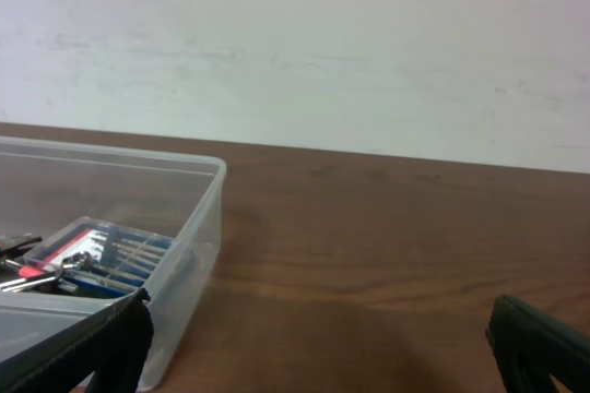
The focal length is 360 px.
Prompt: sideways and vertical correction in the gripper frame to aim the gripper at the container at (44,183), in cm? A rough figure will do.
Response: 27 centimetres left and 6 centimetres down

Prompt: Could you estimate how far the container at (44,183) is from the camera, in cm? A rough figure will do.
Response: about 34 centimetres

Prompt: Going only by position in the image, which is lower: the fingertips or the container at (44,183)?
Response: the fingertips

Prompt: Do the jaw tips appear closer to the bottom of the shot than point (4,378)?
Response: no

